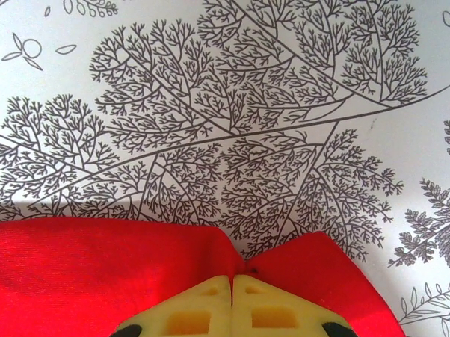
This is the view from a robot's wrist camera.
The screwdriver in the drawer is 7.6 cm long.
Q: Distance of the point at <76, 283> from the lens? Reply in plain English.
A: The camera is 0.091m from the point at <76, 283>.
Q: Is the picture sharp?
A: It's a bit soft and grainy, but the printed lines are still clear.
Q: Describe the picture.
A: A yellow gripper is at the bottom edge, by a piece of bright red fabric on a white surface printed with dark branches and leaves.
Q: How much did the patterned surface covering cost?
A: The photo can't show what it cost.
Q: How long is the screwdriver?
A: The screwdriver is 7.6 cm long.
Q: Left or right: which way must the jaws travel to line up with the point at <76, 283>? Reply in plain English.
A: Hmm, left.
